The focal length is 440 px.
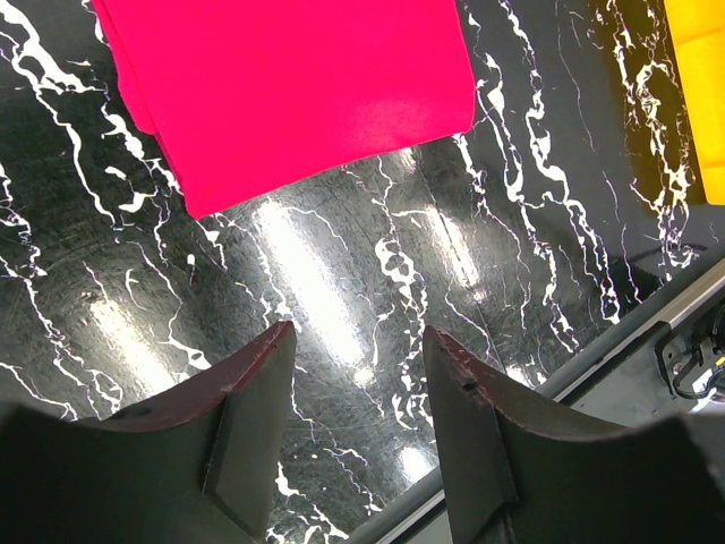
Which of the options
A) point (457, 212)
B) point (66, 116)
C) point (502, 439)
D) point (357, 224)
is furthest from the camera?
point (457, 212)

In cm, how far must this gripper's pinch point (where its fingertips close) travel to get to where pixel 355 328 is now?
19.2

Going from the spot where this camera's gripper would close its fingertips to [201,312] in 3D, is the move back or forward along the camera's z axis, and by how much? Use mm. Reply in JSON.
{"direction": "forward", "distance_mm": 147}

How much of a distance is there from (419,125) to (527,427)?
286 mm

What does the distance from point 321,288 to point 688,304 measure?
1.369 ft

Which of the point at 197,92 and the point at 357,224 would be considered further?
the point at 357,224

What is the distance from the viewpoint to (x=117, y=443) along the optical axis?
45 millimetres

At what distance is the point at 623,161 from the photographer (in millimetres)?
421

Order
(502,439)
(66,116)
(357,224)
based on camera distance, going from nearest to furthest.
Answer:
(502,439) < (66,116) < (357,224)

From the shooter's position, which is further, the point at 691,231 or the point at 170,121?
the point at 691,231

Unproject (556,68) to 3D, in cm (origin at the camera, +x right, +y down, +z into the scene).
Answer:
(16.6, -17.9, 37.8)

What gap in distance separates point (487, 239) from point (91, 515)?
1.177ft

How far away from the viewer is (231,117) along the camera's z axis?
0.27 meters

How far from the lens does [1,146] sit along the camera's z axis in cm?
24.5

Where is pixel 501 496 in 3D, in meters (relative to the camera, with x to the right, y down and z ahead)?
(0.021, 0.034, 0.067)

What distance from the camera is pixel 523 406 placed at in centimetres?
8.0

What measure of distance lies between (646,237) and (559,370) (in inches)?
6.50

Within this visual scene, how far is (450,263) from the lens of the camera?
14.32 inches

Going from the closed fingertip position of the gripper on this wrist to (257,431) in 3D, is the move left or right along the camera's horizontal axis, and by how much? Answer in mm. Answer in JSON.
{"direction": "left", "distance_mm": 22}

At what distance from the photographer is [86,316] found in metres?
0.27

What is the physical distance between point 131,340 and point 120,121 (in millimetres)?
136

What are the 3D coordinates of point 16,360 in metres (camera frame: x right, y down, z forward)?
(-0.208, 0.051, 0.261)

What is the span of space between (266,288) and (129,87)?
14.7cm

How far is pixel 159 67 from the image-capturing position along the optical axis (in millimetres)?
251

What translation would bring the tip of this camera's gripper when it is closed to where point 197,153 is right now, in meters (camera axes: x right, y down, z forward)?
(-0.099, -0.094, 0.117)

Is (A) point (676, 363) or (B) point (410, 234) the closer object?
(B) point (410, 234)

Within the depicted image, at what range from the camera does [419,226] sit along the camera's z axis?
34.9 centimetres
